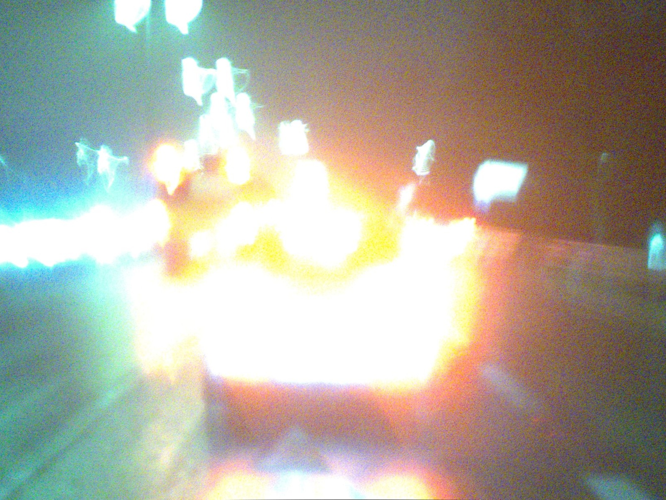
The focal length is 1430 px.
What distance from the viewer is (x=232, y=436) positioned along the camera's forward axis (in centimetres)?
964

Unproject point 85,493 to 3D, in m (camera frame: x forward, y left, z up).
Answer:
(7.76, 1.34, -1.31)

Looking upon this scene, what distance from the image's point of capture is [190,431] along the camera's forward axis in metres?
9.90

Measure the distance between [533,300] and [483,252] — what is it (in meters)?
13.9

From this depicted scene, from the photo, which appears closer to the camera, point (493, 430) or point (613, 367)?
point (493, 430)

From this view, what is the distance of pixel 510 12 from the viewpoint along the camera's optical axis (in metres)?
35.2

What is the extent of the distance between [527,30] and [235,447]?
79.3 feet

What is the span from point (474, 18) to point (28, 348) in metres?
22.3

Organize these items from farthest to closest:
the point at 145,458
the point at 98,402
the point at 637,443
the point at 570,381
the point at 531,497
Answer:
the point at 570,381 → the point at 98,402 → the point at 637,443 → the point at 145,458 → the point at 531,497

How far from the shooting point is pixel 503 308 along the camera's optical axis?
54478mm

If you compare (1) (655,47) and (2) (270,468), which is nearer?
(2) (270,468)

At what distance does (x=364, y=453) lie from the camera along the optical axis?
9424 mm

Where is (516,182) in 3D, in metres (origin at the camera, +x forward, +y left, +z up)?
(54.55, -7.02, 2.58)

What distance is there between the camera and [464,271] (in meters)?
41.1

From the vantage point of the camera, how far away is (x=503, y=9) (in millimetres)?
35487

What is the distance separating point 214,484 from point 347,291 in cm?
218

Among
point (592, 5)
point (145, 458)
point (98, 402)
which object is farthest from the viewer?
point (592, 5)

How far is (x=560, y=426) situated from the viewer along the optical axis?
1043 cm

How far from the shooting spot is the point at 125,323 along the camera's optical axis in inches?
2258

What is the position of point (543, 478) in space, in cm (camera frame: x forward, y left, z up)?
(843, -124, -134)

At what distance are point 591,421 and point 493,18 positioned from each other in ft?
86.3

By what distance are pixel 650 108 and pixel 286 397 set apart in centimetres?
2625
